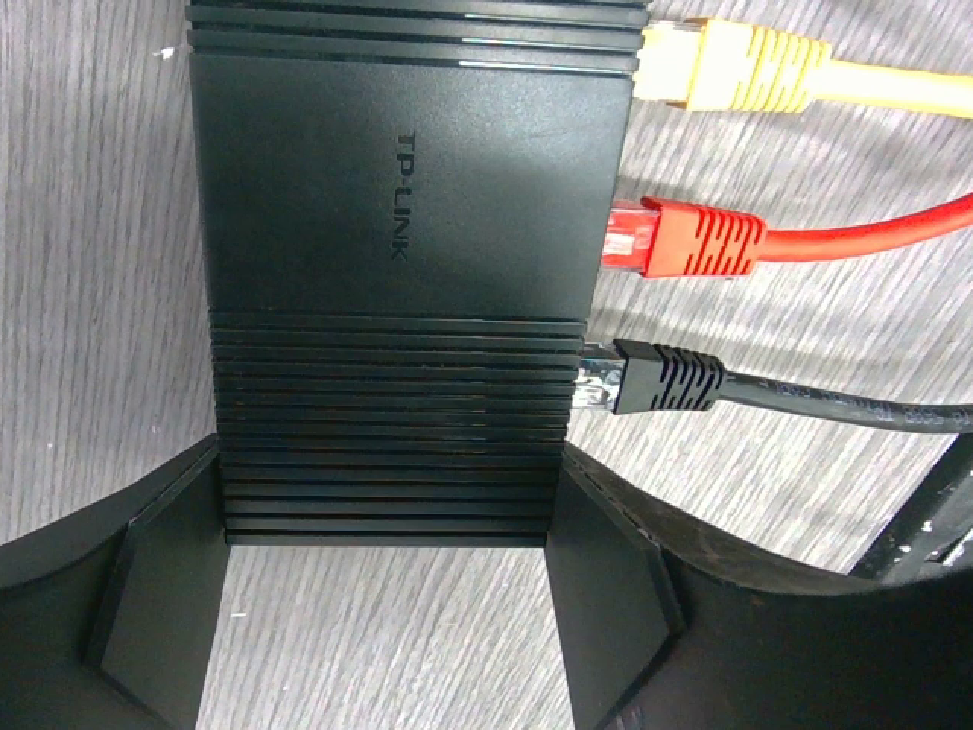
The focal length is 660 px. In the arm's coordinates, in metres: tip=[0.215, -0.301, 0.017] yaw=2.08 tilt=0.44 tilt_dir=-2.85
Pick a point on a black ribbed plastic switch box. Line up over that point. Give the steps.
Black ribbed plastic switch box: pixel (412, 120)
Spot straight below the gripper: (382, 447)
Error right in the image ≈ 0.002 m
Error up in the image ≈ 0.072 m
Image right, in the arm's axes = (cos(yaw), sin(yaw)) = (cos(2.08), sin(2.08)) = (-0.487, 0.873)
Image up, in the arm's axes = (-sin(yaw), cos(yaw)) = (-0.873, -0.487)
Move = error right × image right + error up × image up = 0.002 × (-0.487, 0.873) + 0.072 × (-0.873, -0.487) = (-0.064, -0.033) m
New position = tip + move = (0.215, -0.301) + (-0.064, -0.033) = (0.151, -0.334) m
Length of the move = √((-0.064)² + (-0.033)²) = 0.072 m
Lined up before the move (within 0.02 m)? 0.072 ≥ 0.02, so no
